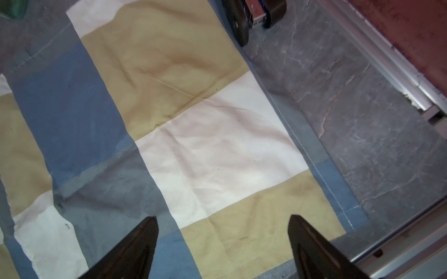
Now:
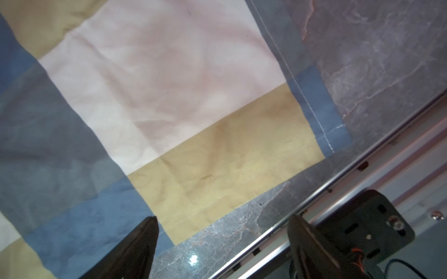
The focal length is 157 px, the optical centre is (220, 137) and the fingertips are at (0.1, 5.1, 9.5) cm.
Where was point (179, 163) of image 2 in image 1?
[222, 223]
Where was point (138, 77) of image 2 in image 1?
[199, 157]
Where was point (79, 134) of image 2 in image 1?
[150, 193]
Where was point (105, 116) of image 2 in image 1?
[172, 182]
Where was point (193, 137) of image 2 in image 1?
[234, 203]
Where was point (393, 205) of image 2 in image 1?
out of view
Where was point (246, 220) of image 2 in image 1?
out of view
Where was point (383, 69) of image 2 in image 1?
[383, 177]
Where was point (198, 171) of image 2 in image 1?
[237, 232]
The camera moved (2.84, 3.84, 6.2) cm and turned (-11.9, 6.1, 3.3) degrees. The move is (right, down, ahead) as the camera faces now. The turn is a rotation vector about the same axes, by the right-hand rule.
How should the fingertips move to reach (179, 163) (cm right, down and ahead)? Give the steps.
Match in image 1: (222, 223)
Lens distortion: small
With the camera's turn undone = (222, 223) rotated by (11.9, -6.1, -3.3) degrees = (209, 185)
Shift in x = 209 - 179 = 30 px
Pixels from centre = 209 - 220 = -11 px
Depth = (focal length * move right - pixels from centre * move ahead) / shift = (157 * 2.84 - (-11) * 6.2) / 30 = (445.88 - (-68.2)) / 30 = 514.08 / 30 = 17.1 cm
Right of the camera: about -4.5 cm
Down from the camera: about 2.6 cm
Offset = (right, down, depth) - fingertips = (-4.5, 2.6, 17.1) - (0.1, 5.1, 9.5) = (-4.6, -2.5, 7.6) cm
Between the fingers? no
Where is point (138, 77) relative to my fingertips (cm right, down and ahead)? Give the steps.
Match in image 1: (199, 157)
Lens distortion: small, but non-square pixels can throw off triangulation
Estimated depth: about 15.4 cm
Right of the camera: about -8.1 cm
Down from the camera: about -5.5 cm
Offset = (right, down, depth) - fingertips = (-8.1, -5.5, 15.4) - (0.1, 5.1, 9.5) = (-8.2, -10.6, 5.9) cm
Between the fingers? no
